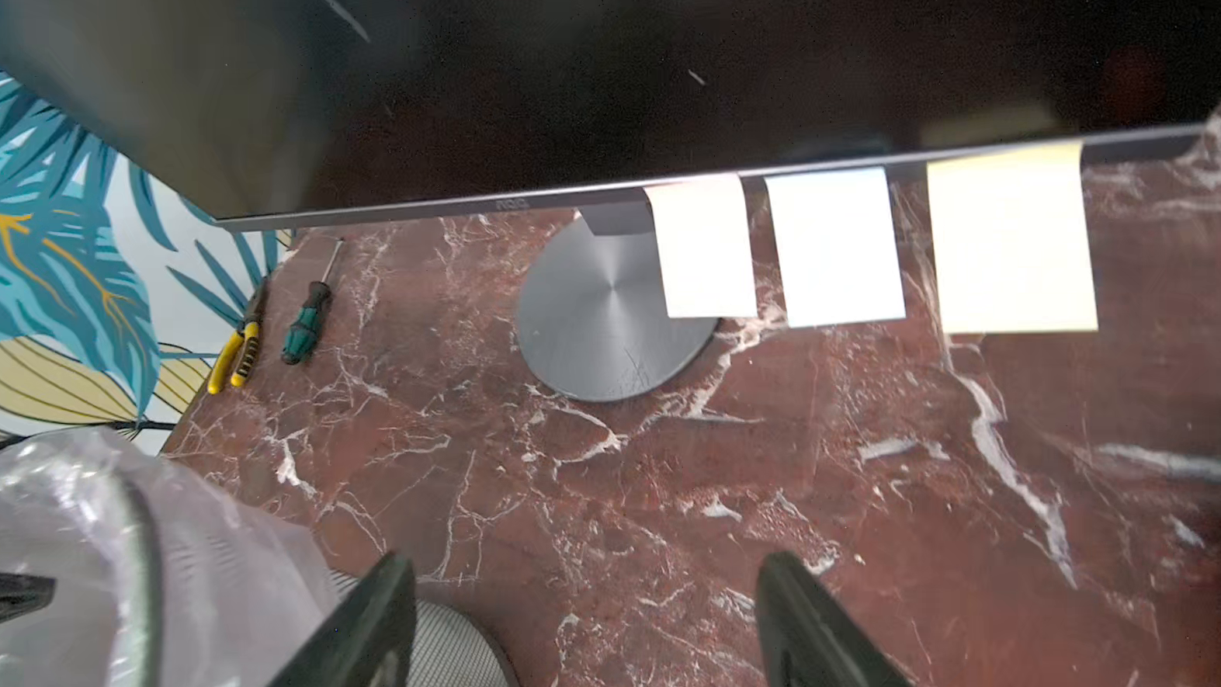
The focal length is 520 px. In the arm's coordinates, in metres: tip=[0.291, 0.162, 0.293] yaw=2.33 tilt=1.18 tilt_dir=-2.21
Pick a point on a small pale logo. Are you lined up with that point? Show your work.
Small pale logo: pixel (514, 205)
Where the gripper would land if lowered straight down: (769, 684)
Offset right in the picture: about -0.090 m
Offset up in the picture: about 0.222 m
Picture right, in the arm's axes = (cos(yaw), sin(yaw)) = (cos(2.33), sin(2.33)) = (-0.688, 0.725)
Picture up, in the arm's axes = (-sin(yaw), cos(yaw)) = (-0.725, -0.688)
Move = offset right * picture right + offset up * picture up = -0.090 * (-0.688, 0.725) + 0.222 * (-0.725, -0.688) = (-0.099, -0.218) m
Target = tip + move = (0.291, 0.162) + (-0.099, -0.218) = (0.192, -0.056) m
Length of the move = sqrt((-0.099)^2 + (-0.218)^2) = 0.239 m
Lined up (within 0.02 m)? 0.239 >= 0.02, so no
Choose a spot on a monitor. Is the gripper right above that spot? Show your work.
Monitor: pixel (657, 22)
Where the gripper would land if lowered straight down: (769, 684)
Offset right in the picture: about 0.027 m, after correcting for the viewing angle (in raw pixels, the point is left of the landing spot)
Offset up in the picture: about 0.184 m
Picture right, in the arm's axes = (cos(yaw), sin(yaw)) = (cos(2.33), sin(2.33)) = (-0.688, 0.725)
Picture up, in the arm's axes = (-sin(yaw), cos(yaw)) = (-0.725, -0.688)
Move = offset right * picture right + offset up * picture up = 0.027 * (-0.688, 0.725) + 0.184 * (-0.725, -0.688) = (-0.152, -0.107) m
Target = tip + move = (0.291, 0.162) + (-0.152, -0.107) = (0.139, 0.055) m
Length of the move = sqrt((-0.152)^2 + (-0.107)^2) = 0.186 m
Lined up (within 0.02 m)? 0.186 >= 0.02, so no
